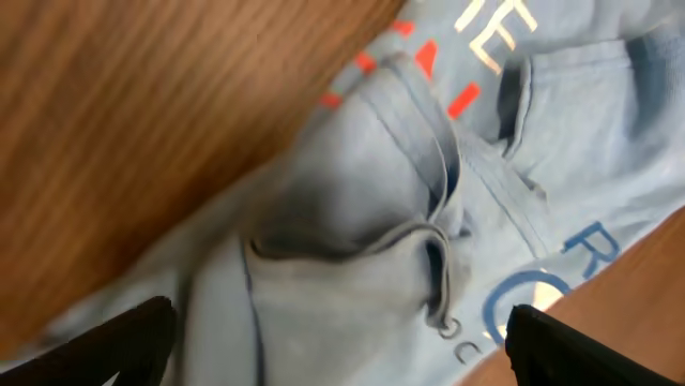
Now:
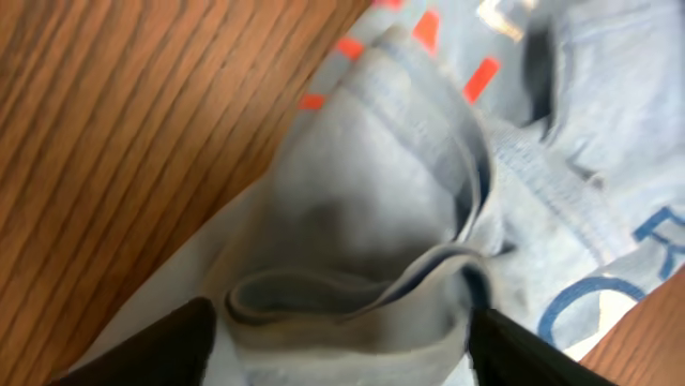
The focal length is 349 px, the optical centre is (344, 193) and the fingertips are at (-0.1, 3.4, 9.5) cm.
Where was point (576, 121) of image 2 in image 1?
[531, 144]
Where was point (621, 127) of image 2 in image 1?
[567, 153]
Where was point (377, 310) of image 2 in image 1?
[360, 259]
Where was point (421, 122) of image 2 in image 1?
[412, 129]
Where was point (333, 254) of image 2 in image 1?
[331, 220]
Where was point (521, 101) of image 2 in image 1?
[493, 122]
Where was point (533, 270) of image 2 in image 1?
[482, 254]
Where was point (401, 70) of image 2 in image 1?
[402, 87]
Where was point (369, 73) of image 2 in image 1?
[378, 86]
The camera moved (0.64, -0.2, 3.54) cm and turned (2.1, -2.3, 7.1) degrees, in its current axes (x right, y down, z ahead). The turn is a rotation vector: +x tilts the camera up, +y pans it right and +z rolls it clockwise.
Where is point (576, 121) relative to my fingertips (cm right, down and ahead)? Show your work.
In image 1: (531, 144)
Lens distortion: small
Without the rotation = (531, 144) rotated by (-2.1, 2.3, -7.1) degrees = (541, 132)
Parallax in x = 541 − 576 = -35 px
Pixels from centre = 541 − 344 = 197 px
Depth = (focal length × move right − pixels from centre × move ahead) / parallax = (349 × 0.64 − 197 × 3.54) / (-35) = (223.36 − 697.38) / (-35) = -474.02 / (-35) = 13.5 cm
Right of the camera = (x − centre x) × depth / focal length = (576 − 344) × 13.5 / 349 = 9.0 cm
Down from the camera = (y − centre y) × depth / focal length = (121 − 193) × 13.5 / 349 = -2.8 cm
Offset = (right, down, depth) − fingertips = (9.0, -2.8, 13.5) − (-0.1, 3.4, 9.5) = (9.1, -6.2, 4.0) cm
Is that point where the fingertips would close? no
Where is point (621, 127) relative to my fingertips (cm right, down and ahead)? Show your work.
In image 1: (567, 153)
Lens distortion: small
Without the rotation = (567, 153) rotated by (-2.1, 2.3, -7.1) degrees = (580, 136)
Parallax in x = 580 − 621 = -41 px
Pixels from centre = 580 − 344 = 236 px
Depth = (focal length × move right − pixels from centre × move ahead) / parallax = (349 × 0.64 − 236 × 3.54) / (-41) = (223.36 − 835.44) / (-41) = -612.08 / (-41) = 14.9 cm
Right of the camera ≈ 12.0 cm
Down from the camera ≈ -2.9 cm
Offset = (right, down, depth) − fingertips = (12.0, -2.9, 14.9) − (-0.1, 3.4, 9.5) = (12.1, -6.3, 5.4) cm
Is that point where the fingertips would close? no
